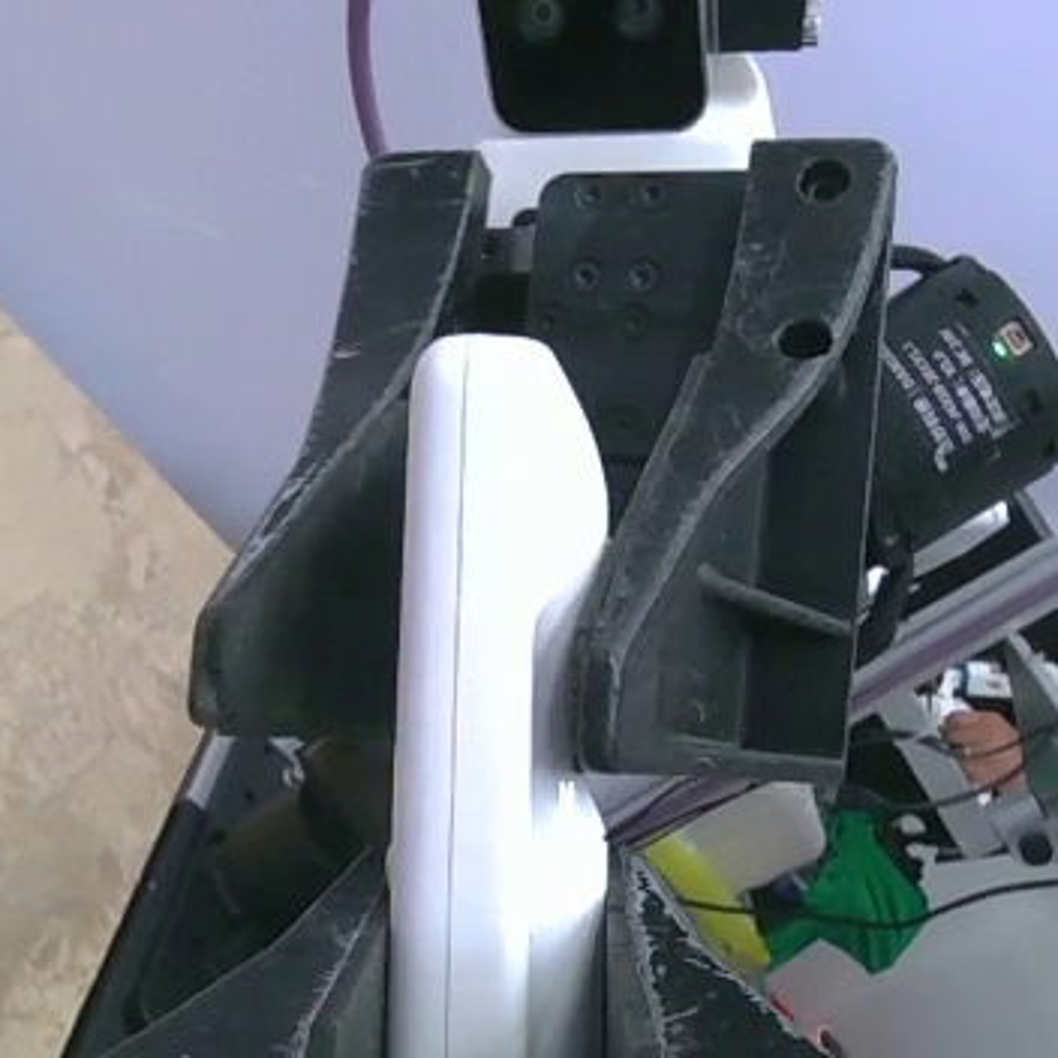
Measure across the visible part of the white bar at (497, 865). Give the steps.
Actual size ≈ 2.3 cm
Opposite edges: (388, 864), (604, 867)
Apparent size = √((604 − 388)² + (867 − 864)²) = 216 px
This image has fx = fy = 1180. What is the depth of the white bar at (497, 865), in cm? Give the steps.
Distance = focal length × actual size / apparent size = 1180 × 2.3 / 216 = 12.6 cm
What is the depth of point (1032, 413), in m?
0.26
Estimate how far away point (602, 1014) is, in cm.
11.7
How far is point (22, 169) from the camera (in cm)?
63.9
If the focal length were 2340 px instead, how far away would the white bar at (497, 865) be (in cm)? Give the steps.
Distance = focal length × actual size / apparent size = 2340 × 2.3 / 216 = 24.9 cm
